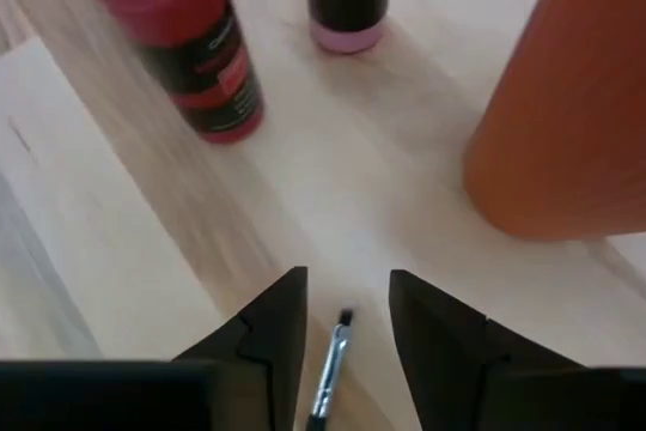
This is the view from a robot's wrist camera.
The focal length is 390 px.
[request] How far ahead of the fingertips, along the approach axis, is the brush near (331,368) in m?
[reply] 0.015
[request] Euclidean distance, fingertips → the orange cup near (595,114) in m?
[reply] 0.068
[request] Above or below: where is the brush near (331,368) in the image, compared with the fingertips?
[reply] below
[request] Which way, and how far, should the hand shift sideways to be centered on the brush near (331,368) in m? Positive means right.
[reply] -0.004
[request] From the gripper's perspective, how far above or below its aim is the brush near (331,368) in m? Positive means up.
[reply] -0.043
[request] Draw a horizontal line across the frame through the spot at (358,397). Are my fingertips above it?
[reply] yes
